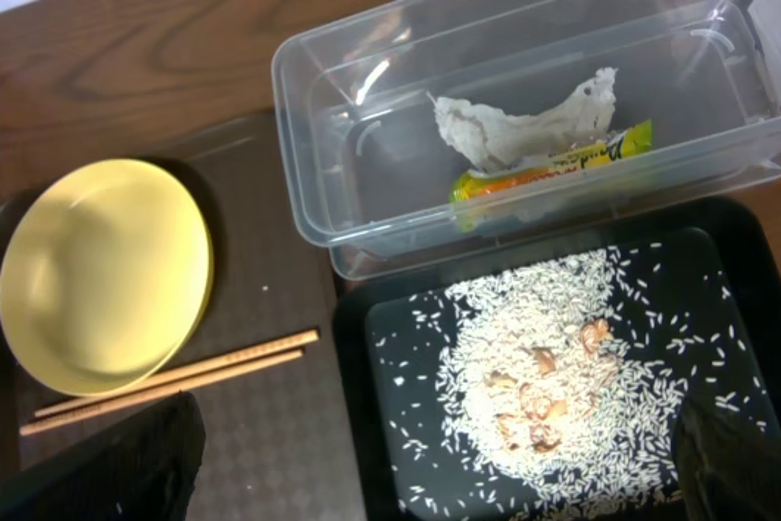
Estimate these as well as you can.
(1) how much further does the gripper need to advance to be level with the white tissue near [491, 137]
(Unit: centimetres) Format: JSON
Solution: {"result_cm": 26.6}
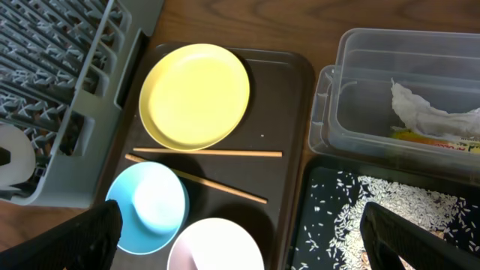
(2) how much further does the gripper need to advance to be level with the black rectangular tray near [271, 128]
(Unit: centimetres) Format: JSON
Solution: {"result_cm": 26.8}
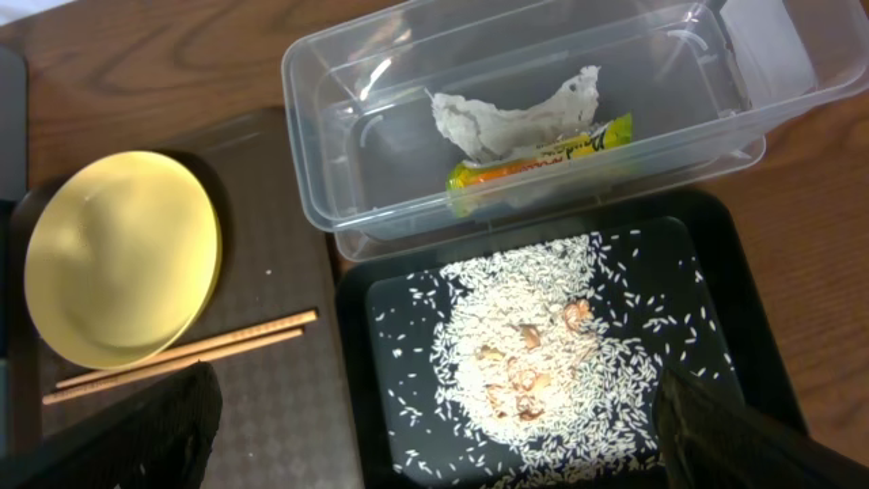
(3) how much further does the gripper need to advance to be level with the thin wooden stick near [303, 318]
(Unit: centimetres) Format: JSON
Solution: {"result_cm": 22.3}
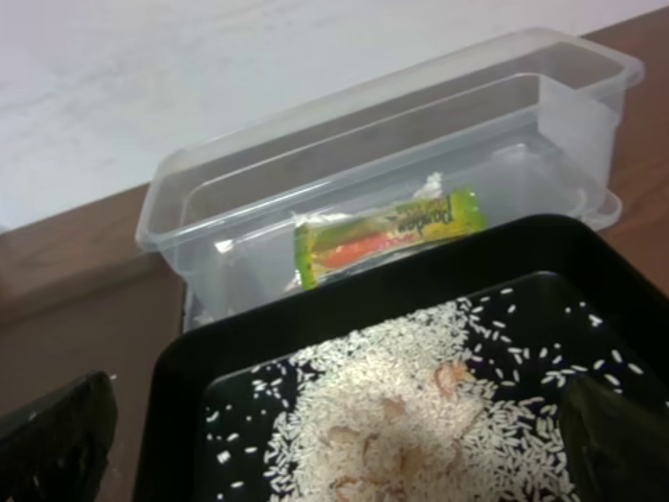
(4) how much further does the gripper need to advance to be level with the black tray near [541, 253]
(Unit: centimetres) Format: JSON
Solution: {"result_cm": 19.6}
